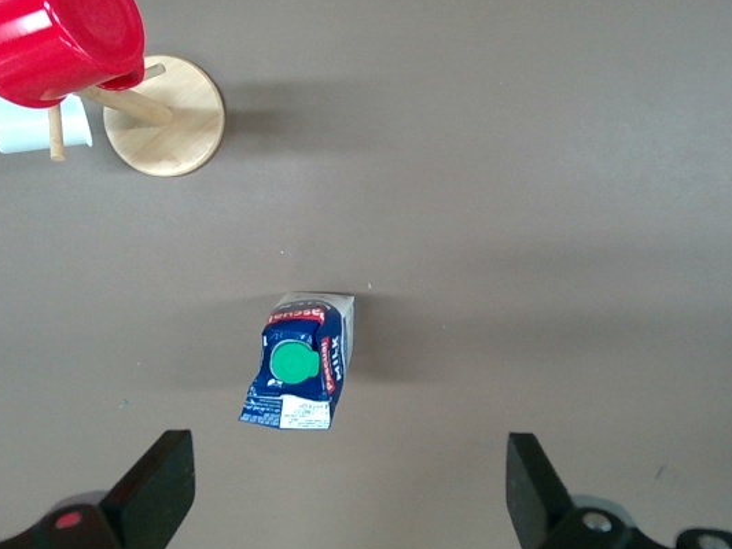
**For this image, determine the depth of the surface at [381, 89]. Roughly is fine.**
About 56 cm

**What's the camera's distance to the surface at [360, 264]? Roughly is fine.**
About 59 cm

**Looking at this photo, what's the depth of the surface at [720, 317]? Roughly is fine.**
About 58 cm

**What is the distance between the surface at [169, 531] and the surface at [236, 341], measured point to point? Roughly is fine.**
About 48 cm

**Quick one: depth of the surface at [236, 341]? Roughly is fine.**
About 60 cm

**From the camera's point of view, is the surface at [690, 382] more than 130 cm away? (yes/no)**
No

